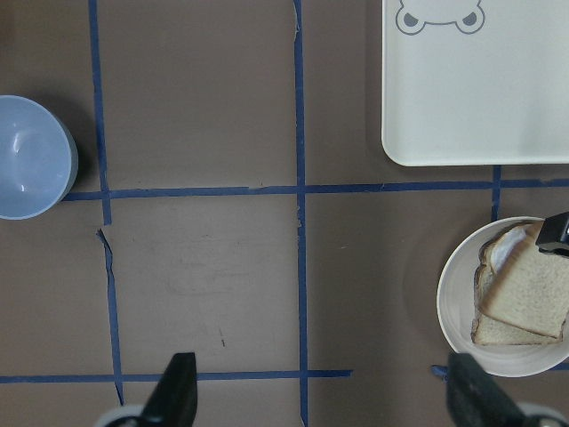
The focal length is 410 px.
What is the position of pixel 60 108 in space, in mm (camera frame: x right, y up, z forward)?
(-273, 129, 496)

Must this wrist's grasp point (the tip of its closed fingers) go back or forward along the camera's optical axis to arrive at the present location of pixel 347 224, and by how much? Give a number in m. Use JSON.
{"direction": "forward", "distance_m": 0.350}

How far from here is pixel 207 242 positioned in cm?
51.3

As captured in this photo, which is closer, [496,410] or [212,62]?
[496,410]

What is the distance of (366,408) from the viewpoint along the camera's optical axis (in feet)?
1.758

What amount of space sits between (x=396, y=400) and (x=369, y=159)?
313mm

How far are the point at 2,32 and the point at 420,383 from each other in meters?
0.673

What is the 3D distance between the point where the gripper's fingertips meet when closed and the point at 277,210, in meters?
0.355

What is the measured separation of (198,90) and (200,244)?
0.187m

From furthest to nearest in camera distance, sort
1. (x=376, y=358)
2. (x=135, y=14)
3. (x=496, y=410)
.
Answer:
1. (x=376, y=358)
2. (x=135, y=14)
3. (x=496, y=410)

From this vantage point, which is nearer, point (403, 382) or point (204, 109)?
point (204, 109)

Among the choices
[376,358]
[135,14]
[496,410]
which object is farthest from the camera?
[376,358]

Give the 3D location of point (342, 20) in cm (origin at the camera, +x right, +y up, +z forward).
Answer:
(6.6, 22.8, 48.5)

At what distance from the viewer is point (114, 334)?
0.525 meters

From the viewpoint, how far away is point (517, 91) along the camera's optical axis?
490 mm

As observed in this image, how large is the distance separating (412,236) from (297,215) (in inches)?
5.75

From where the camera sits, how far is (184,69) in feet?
1.611

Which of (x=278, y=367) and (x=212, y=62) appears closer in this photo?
(x=212, y=62)

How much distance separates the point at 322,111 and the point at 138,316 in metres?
0.343

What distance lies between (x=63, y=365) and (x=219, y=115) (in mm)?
377

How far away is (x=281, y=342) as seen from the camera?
1.727ft

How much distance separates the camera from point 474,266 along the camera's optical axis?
20.21 inches

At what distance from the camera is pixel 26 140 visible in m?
0.494

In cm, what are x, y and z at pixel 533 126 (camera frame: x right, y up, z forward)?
(29.7, 10.6, 49.4)

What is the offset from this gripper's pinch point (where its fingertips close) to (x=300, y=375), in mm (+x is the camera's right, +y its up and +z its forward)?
(6, -149, 371)

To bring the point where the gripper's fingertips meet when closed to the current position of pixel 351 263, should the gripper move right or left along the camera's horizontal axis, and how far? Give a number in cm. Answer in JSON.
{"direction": "right", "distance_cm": 6.9}

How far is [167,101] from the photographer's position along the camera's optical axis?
495mm
